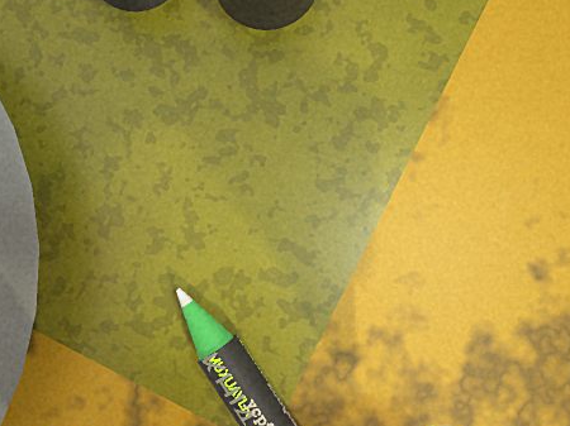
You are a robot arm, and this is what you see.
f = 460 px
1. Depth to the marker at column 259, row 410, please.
The depth is 13.5 centimeters.
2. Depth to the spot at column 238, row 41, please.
The depth is 16.3 centimeters.
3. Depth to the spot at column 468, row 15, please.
The depth is 16.7 centimeters.
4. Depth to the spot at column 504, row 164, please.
The depth is 16.2 centimeters.
